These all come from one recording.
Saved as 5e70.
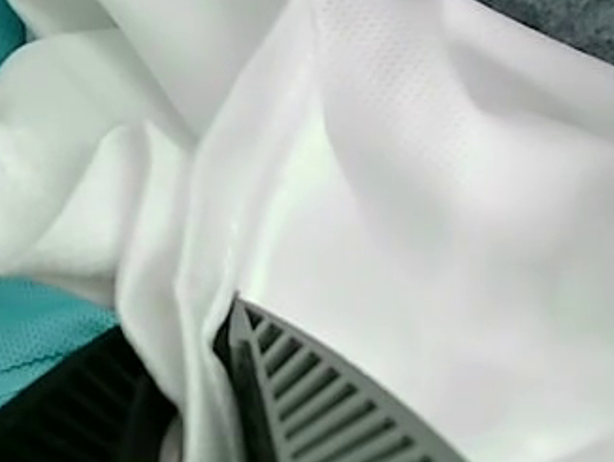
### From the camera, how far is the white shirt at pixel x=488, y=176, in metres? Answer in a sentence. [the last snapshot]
The camera sees the white shirt at pixel x=488, y=176 at a depth of 0.160 m.

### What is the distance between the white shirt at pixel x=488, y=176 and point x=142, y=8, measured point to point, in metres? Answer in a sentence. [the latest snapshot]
The white shirt at pixel x=488, y=176 and point x=142, y=8 are 0.070 m apart.

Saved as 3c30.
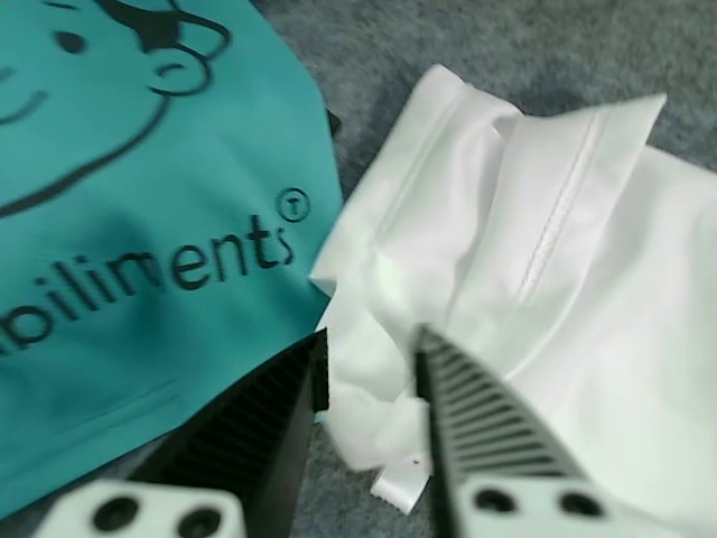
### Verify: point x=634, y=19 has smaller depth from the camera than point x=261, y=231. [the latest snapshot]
No

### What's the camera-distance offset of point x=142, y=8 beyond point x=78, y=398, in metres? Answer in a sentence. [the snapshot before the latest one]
Along the depth axis, point x=142, y=8 lies beyond point x=78, y=398 by 0.028 m.

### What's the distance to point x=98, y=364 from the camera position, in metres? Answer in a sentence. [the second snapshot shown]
The depth of point x=98, y=364 is 0.160 m.

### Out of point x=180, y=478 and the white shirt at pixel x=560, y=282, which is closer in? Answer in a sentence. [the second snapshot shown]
Comparing point x=180, y=478 with the white shirt at pixel x=560, y=282, the nearer to the camera is point x=180, y=478.

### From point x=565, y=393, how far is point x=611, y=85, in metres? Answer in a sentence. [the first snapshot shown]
The vector from point x=565, y=393 to point x=611, y=85 has a length of 0.059 m.

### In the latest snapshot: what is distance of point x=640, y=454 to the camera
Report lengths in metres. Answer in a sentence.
The distance from the camera to point x=640, y=454 is 0.178 m.

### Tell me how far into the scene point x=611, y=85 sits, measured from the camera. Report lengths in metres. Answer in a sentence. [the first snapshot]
The depth of point x=611, y=85 is 0.165 m.

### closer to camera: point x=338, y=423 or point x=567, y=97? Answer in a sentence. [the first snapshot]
Of point x=338, y=423 and point x=567, y=97, the camera is closer to point x=338, y=423.

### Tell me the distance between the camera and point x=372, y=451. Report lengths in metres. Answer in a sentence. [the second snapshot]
The distance between the lens and point x=372, y=451 is 0.171 m.

